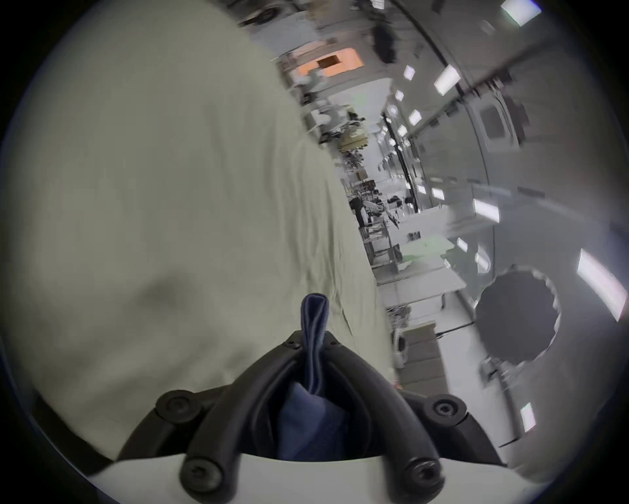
Question: Could you estimate how far point (457, 155) is from the camera? Reply in plain English.
Answer: Point (457, 155) has a depth from the camera of 17.2 feet.

Question: depth check: point (269, 106) vs point (392, 199), which is farther
Reply in plain English.
Answer: Measured from the camera, the farther of point (269, 106) and point (392, 199) is point (392, 199).

Question: i need the depth for point (388, 234)
Reply in plain English.
Answer: From the look of it, point (388, 234) is 13.7 feet from the camera.

Question: Given point (151, 285) and point (333, 100), return the one farther from the camera. Reply in plain English.
Answer: Between point (333, 100) and point (151, 285), the one that lies farther from the camera is point (333, 100).

Question: Is point (385, 335) nearer than 2 feet to the camera or not?
Answer: No

Question: Point (333, 100) to point (392, 199), how far? Reply in plain English.
Answer: The Euclidean distance from point (333, 100) to point (392, 199) measures 15.3 feet.

Question: Measure point (385, 335) to point (457, 155), straight line. Reply in plain English.
Answer: The Euclidean distance from point (385, 335) to point (457, 155) measures 26.4 feet.

